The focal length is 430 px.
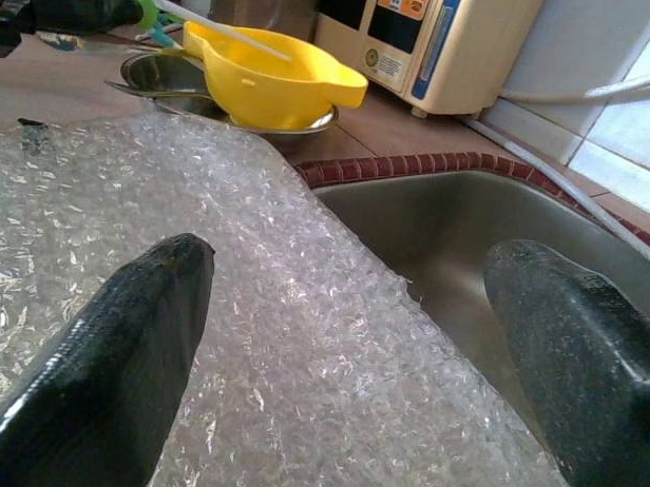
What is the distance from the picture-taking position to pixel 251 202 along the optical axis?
208mm

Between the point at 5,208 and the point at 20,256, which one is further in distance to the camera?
the point at 5,208

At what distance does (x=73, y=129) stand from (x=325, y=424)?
0.210m

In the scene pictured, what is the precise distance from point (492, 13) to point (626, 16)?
0.149m

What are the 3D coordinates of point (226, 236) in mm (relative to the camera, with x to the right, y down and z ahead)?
(-43, -3, 184)

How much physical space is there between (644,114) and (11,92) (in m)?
0.577

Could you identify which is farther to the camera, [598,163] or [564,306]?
[598,163]

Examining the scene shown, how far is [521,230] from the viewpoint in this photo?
0.452 metres

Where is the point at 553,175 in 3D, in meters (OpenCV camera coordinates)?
(0.239, -0.072, 0.436)

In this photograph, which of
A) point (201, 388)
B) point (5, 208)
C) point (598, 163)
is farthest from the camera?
point (598, 163)

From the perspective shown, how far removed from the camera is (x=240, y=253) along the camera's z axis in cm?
17.8

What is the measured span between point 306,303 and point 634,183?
0.452m

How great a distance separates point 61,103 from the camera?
305 mm

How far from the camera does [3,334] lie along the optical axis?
0.126 metres

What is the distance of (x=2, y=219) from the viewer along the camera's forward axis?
166 millimetres

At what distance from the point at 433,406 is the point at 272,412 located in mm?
53

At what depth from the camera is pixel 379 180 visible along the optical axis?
37.3 centimetres

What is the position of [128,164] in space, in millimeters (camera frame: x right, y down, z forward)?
(-100, -40, 213)

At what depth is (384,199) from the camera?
1.282 ft

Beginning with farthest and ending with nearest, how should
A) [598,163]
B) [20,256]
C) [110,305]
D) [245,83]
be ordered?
[598,163] > [245,83] > [20,256] > [110,305]

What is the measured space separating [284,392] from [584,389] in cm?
8.6

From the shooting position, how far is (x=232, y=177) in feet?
0.730

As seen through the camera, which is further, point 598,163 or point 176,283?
point 598,163
